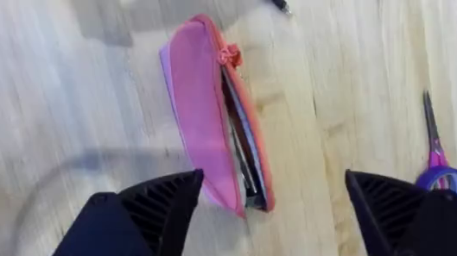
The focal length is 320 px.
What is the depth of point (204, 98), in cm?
31.2
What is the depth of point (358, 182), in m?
0.163
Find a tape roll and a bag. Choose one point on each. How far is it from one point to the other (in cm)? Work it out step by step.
Tape roll: pixel (439, 171), depth: about 52.1 cm
Bag: pixel (214, 111), depth: about 31.0 cm
Difference in the image plane: about 34.0 cm
Depth difference = 52.1 - 31.0 = 21.1 cm
Distance = sqrt(difference in the image plane^2 + depth difference^2) = sqrt(34.0^2 + 21.1^2) = 40.0 cm
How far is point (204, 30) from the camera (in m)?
0.308
